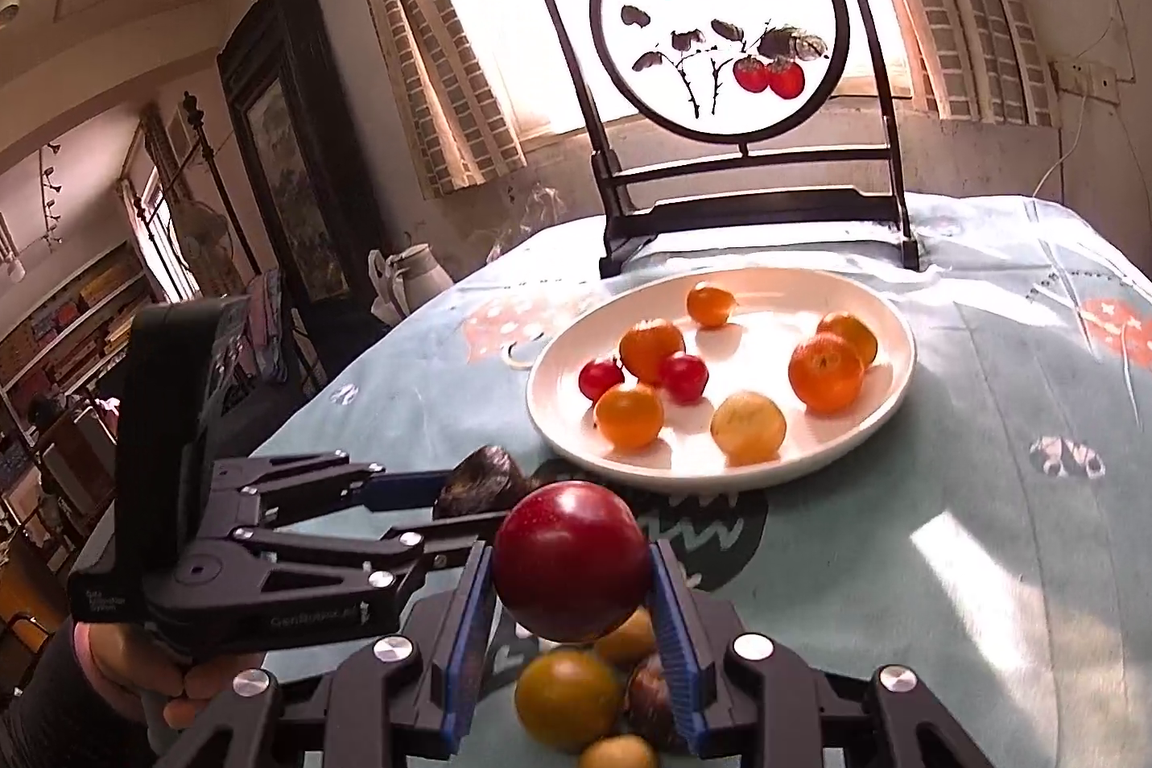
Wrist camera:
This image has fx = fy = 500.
If the photo were rotated 90 degrees clockwise, which would be further left: the dark red plum or the white jug?
the dark red plum
With y measured upward from the image's bottom edge, is the y of the white jug less than the y of the dark red plum?
no
